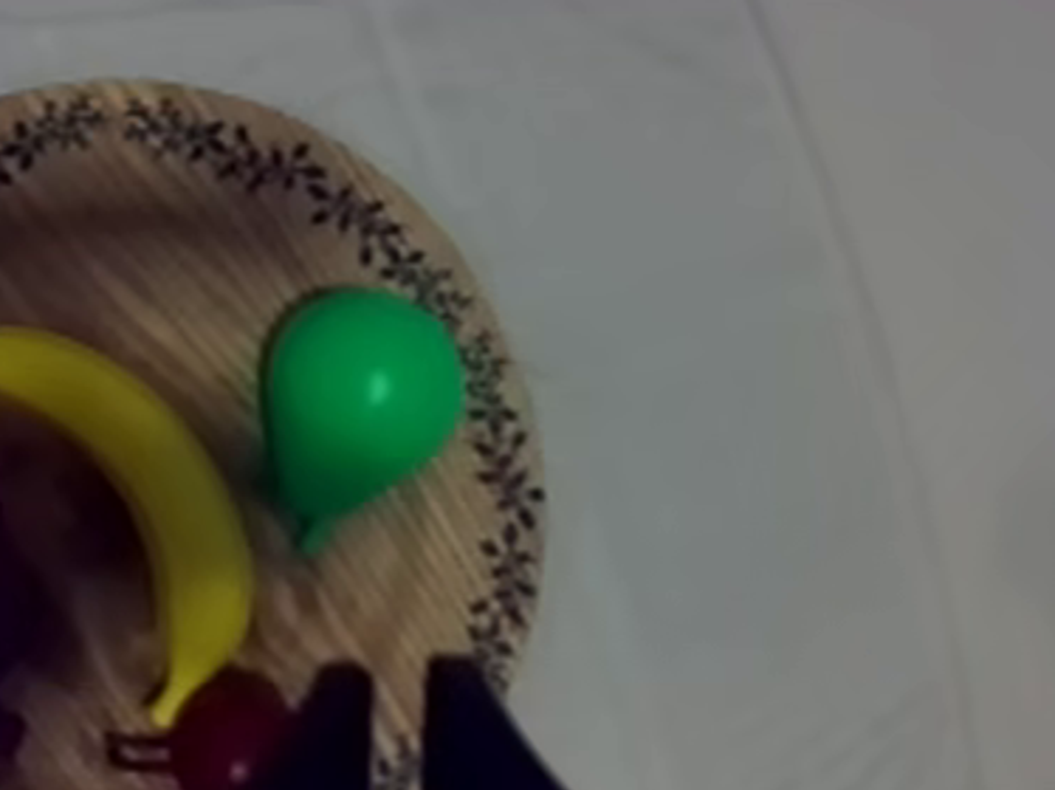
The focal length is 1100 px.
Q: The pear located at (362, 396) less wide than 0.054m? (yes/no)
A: no
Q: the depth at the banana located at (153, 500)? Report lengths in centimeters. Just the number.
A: 33.9
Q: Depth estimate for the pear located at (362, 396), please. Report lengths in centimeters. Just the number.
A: 34.2
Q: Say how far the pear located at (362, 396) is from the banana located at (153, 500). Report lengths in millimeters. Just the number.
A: 74
